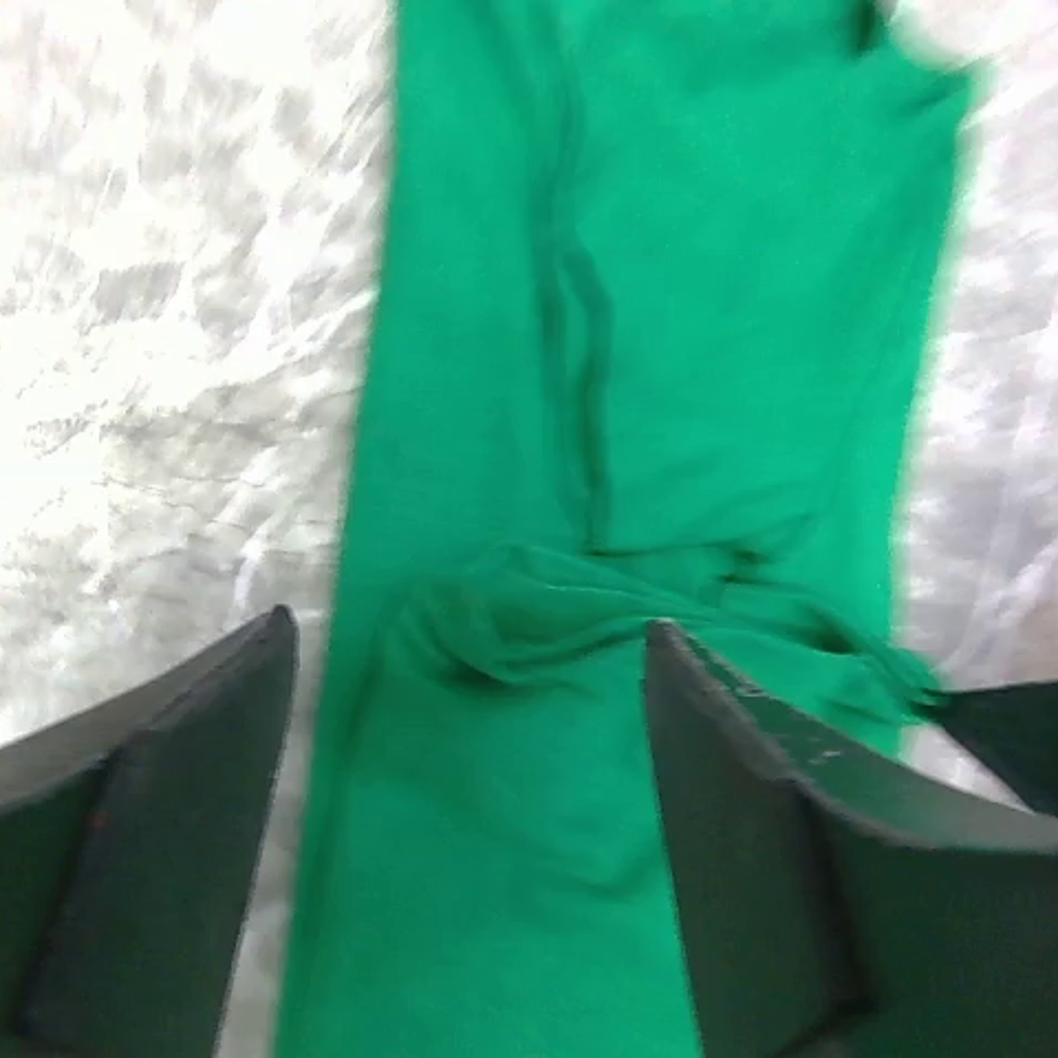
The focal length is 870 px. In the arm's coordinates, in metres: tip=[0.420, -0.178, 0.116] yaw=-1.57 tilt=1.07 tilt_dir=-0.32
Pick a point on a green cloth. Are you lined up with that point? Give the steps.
Green cloth: at (668, 219)
Going straight down, the gripper lands at: (306, 629)
Error right in the image ≈ 0.109 m
Error up in the image ≈ 0.134 m
Image right, in the arm's axes = (cos(yaw), sin(yaw)) = (cos(-1.57), sin(-1.57)) = (0.001, -1.000)
Image up, in the arm's axes = (-sin(yaw), cos(yaw)) = (1.000, 0.001)
Move = error right × image right + error up × image up = 0.109 × (0.001, -1.000) + 0.134 × (1.000, 0.001) = (0.134, -0.109) m
Target = tip + move = (0.420, -0.178) + (0.134, -0.109) = (0.554, -0.287) m
Length of the move = √(0.134² + (-0.109)²) = 0.173 m
Lined up (within 0.02 m)? 0.173 ≥ 0.02, so no
